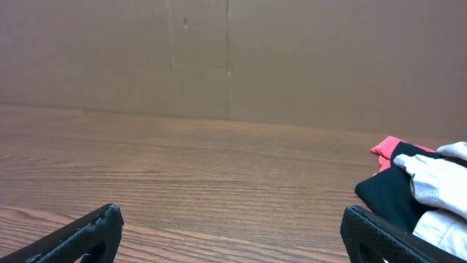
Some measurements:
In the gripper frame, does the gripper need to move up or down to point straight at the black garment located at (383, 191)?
Down

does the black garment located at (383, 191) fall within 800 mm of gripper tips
Yes

